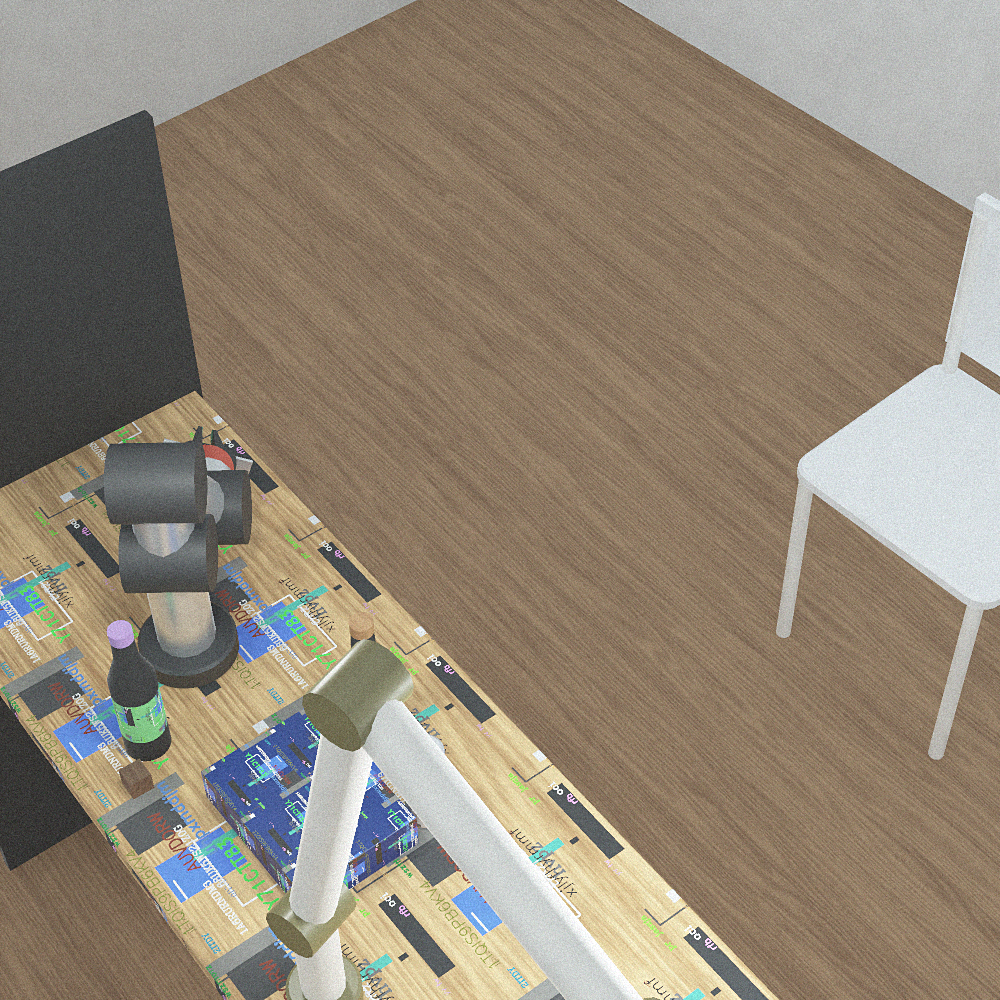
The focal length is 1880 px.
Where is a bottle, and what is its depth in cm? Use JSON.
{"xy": [136, 697], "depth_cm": 231.2}
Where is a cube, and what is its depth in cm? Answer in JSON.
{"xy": [136, 778], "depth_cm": 235.6}
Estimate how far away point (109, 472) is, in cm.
225.8
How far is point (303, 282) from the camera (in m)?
4.36
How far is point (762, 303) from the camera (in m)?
4.29
